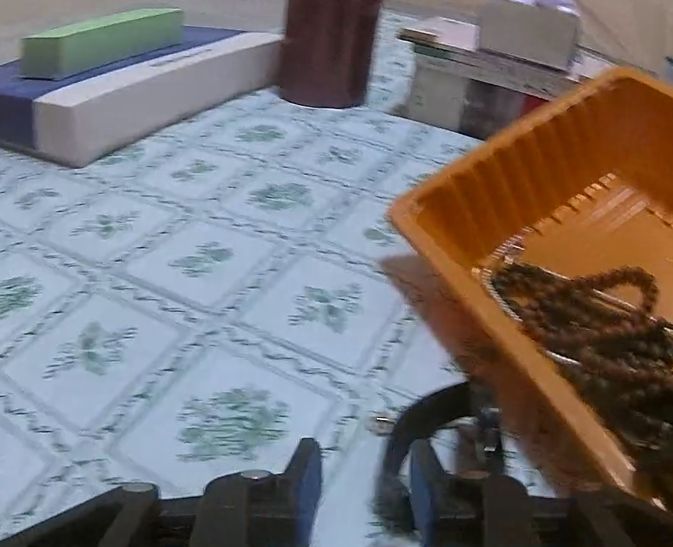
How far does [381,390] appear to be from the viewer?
247 millimetres

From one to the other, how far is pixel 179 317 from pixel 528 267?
0.207 m

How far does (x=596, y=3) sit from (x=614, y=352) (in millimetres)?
1529

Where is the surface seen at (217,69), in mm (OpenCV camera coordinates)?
(-129, -221, 542)

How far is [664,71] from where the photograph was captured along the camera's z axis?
1.459 feet

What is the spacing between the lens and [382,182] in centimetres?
43.5

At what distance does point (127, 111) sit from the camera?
447 mm

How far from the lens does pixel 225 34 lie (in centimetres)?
63.9

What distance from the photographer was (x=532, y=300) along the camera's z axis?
0.287 metres

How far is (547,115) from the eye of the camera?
32.2 centimetres

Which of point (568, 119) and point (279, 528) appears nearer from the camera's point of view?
point (279, 528)

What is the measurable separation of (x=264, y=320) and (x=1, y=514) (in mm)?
163

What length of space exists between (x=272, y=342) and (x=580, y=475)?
162mm

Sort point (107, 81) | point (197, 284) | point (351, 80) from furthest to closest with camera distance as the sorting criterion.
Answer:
point (351, 80) → point (107, 81) → point (197, 284)

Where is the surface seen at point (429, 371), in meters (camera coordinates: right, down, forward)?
(0.046, 0.048, 0.259)

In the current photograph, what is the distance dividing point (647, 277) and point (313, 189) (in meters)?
0.249

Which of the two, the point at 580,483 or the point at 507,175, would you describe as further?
the point at 507,175

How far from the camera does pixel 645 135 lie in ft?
1.032

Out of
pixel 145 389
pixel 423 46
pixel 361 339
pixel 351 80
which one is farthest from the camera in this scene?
pixel 351 80

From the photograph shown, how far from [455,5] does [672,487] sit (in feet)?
5.470

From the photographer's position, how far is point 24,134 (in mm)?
431

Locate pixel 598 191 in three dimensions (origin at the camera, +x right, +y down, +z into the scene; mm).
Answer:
(181, -60, 341)
